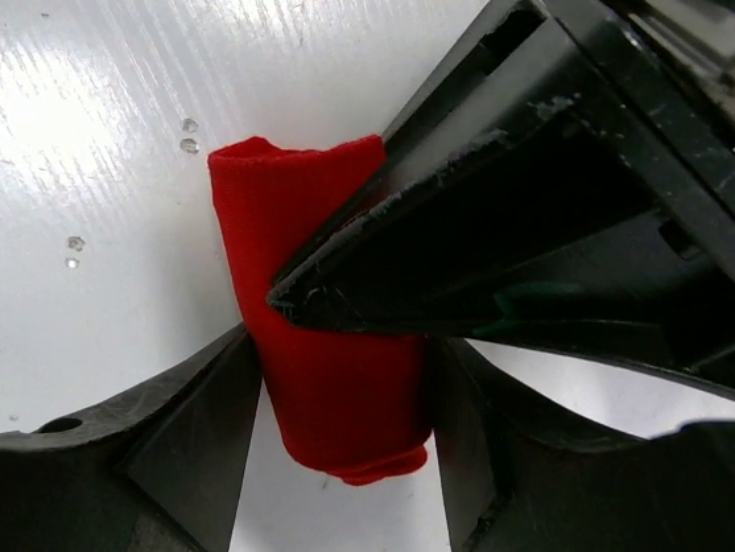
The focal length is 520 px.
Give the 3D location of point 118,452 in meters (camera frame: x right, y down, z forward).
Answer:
(-0.031, 0.022, 0.063)

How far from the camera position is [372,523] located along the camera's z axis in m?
0.177

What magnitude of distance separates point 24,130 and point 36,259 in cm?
3.2

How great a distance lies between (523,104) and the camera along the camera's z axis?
6.9 centimetres

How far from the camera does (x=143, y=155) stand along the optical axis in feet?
0.435

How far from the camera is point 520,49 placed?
0.243ft

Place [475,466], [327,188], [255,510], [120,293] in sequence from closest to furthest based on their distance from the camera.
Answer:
[475,466]
[327,188]
[120,293]
[255,510]

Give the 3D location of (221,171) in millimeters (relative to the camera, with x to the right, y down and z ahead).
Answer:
(-31, -23, 111)

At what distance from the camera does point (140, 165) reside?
0.436 ft

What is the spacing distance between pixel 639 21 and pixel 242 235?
0.082 m

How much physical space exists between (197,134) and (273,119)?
2.1cm

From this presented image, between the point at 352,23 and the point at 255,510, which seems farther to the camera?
the point at 255,510

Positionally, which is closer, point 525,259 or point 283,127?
point 525,259

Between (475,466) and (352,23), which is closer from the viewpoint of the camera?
(475,466)

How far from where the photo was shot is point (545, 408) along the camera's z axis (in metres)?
0.084

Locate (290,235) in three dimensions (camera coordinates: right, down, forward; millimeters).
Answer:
(-17, -9, 112)

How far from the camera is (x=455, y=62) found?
0.106 m

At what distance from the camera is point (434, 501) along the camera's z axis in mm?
182

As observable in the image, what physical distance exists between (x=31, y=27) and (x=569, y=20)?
12.2 centimetres

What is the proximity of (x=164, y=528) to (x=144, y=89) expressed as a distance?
0.339 feet

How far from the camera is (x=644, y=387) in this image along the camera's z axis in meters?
0.198

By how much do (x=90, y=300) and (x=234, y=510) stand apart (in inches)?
2.63

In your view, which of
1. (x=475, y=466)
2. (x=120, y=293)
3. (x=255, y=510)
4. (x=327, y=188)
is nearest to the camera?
(x=475, y=466)
